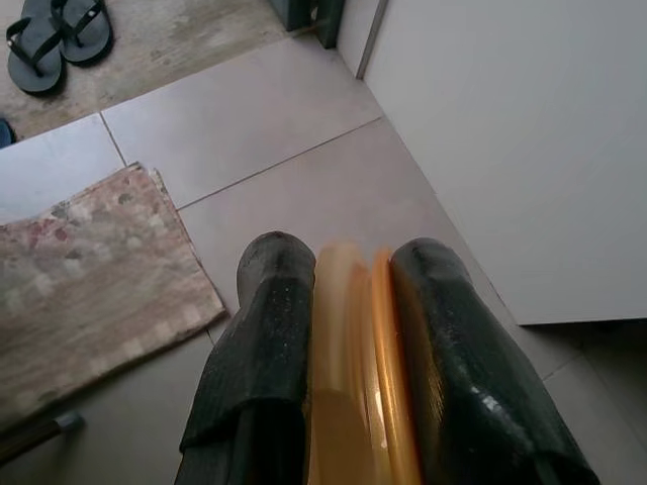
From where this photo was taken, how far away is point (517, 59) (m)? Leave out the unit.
0.479

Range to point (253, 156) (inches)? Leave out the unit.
31.5

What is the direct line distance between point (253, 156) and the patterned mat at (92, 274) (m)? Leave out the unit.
0.356

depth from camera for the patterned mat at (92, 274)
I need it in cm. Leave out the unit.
70.1

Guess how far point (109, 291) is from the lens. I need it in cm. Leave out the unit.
69.7

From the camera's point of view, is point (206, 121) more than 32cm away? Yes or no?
Yes

